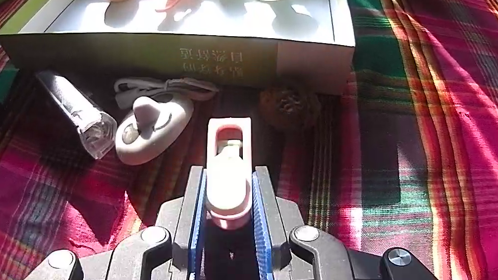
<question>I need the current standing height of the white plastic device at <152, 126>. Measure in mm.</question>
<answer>26 mm</answer>
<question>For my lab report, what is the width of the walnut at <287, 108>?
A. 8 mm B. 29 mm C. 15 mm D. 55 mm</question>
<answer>B.</answer>
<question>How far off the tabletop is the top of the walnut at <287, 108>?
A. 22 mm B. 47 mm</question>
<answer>A.</answer>
